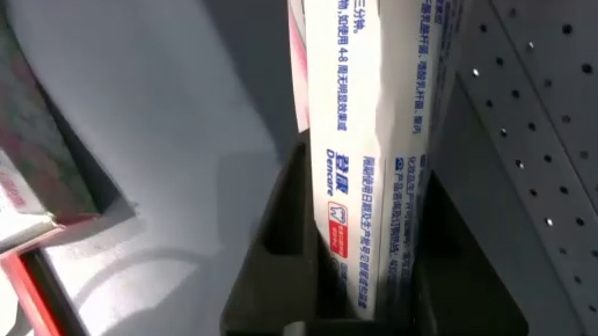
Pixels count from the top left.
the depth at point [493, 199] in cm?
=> 29.4
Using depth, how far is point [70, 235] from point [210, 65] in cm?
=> 12.3
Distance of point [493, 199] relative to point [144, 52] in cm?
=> 26.8
